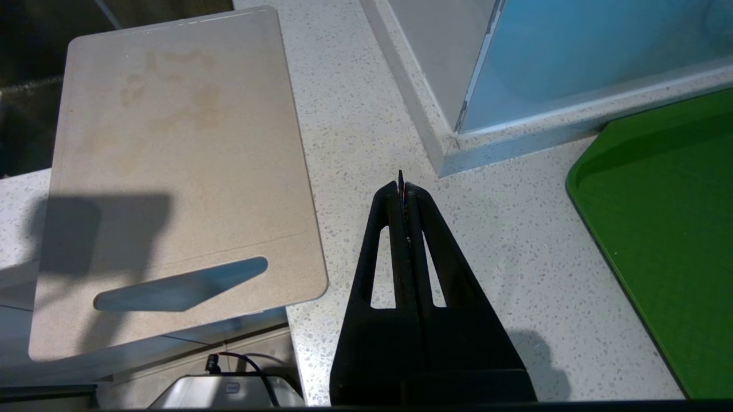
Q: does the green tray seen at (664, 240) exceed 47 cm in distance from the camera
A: no
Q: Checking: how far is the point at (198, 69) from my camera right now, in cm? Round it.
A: about 42 cm
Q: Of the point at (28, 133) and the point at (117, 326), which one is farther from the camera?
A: the point at (28, 133)
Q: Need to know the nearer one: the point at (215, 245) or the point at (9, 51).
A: the point at (215, 245)
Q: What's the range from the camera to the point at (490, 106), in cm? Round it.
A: about 32 cm
